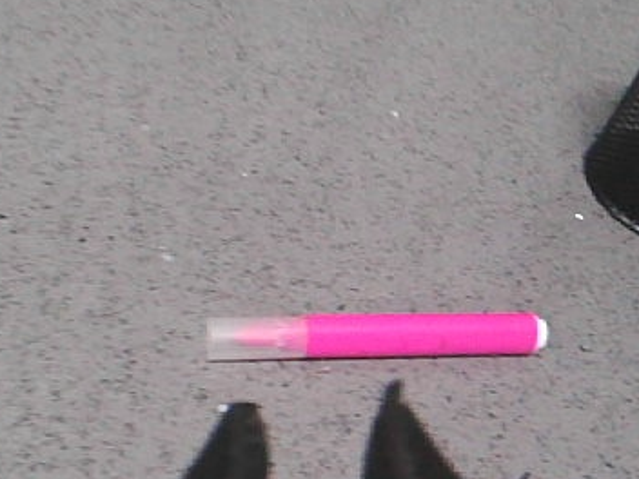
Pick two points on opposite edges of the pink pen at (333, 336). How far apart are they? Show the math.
Actual size ≈ 13.0 cm
Opposite edges: (207, 339), (547, 332)
Size in pixels = √((547 - 207)² + (339 - 332)²) = 340 px
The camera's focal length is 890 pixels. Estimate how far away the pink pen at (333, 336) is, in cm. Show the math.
Depth = focal length · actual size / size in pixels = 890 · 13.0 / 340 = 34.0 cm
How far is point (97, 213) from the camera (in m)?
0.35
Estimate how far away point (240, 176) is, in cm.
38.3
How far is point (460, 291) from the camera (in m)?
0.37
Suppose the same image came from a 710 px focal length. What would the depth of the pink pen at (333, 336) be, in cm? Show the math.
Depth = focal length · actual size / size in pixels = 710 · 13.0 / 340 = 27.1 cm
